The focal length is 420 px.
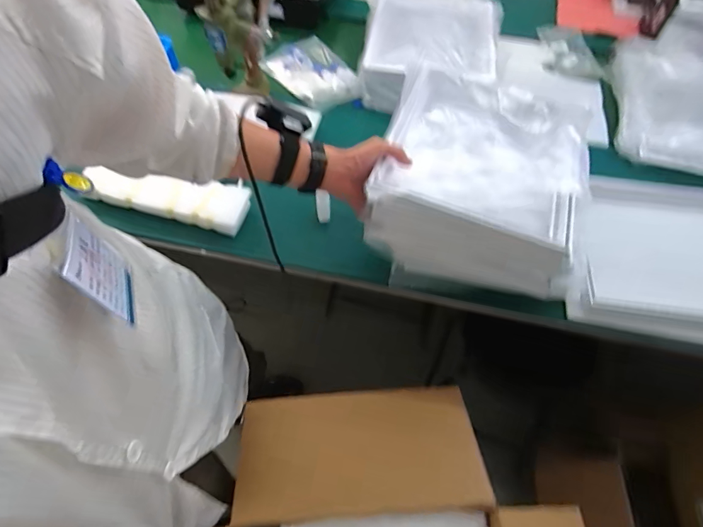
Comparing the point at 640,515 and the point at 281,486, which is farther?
the point at 640,515

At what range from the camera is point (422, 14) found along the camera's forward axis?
1.01 meters

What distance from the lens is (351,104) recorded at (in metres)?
0.96

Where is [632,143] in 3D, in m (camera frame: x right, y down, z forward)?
(0.539, -0.230, 0.805)

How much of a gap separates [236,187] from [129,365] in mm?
455

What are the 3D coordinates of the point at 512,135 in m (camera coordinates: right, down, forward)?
(0.238, -0.190, 0.621)

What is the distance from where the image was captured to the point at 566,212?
540mm

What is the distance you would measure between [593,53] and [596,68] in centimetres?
4.5

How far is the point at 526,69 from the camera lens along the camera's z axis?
1.06 meters

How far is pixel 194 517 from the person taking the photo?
1.811ft

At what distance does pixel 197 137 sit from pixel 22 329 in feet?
0.88

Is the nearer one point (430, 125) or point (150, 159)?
point (150, 159)

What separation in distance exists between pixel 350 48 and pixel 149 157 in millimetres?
824

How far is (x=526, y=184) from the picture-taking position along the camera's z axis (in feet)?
1.88

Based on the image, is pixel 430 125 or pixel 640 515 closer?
pixel 430 125

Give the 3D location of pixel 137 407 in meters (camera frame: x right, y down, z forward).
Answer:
(-0.193, 0.130, 0.378)

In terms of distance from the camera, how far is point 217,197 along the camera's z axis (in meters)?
0.76

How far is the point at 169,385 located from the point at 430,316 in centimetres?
88.4

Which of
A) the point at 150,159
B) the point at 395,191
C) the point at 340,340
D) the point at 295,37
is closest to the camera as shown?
the point at 150,159

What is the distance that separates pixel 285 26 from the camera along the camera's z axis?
1112 mm

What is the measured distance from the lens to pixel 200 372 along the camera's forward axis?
524mm

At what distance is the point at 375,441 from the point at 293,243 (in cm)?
37.7

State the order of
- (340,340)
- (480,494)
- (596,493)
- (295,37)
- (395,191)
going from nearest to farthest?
(395,191)
(480,494)
(596,493)
(295,37)
(340,340)
